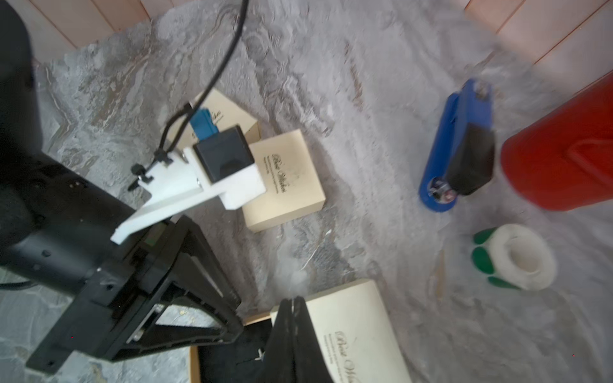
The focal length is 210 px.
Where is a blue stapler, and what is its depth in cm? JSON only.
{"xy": [457, 146], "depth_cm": 20.9}
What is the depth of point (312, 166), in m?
0.219
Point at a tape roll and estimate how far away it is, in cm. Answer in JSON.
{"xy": [517, 258], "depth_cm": 19.7}
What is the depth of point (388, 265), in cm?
21.9
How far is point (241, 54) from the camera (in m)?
0.326
